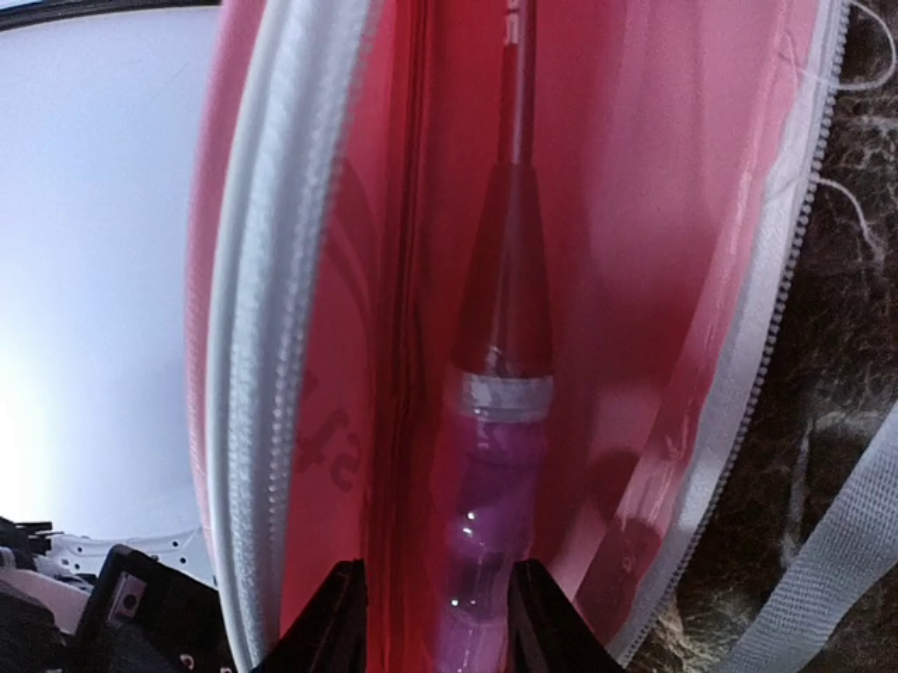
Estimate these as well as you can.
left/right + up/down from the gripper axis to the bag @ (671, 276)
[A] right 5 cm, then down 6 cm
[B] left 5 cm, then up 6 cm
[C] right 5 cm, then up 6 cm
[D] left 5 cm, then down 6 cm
C

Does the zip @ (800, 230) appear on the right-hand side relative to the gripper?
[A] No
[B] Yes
B

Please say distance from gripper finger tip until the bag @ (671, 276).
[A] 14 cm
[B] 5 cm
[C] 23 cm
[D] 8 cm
D

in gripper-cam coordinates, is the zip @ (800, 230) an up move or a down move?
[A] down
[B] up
B

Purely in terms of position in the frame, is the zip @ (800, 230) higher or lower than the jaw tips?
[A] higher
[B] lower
A

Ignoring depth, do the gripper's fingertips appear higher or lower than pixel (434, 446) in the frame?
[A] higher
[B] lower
B

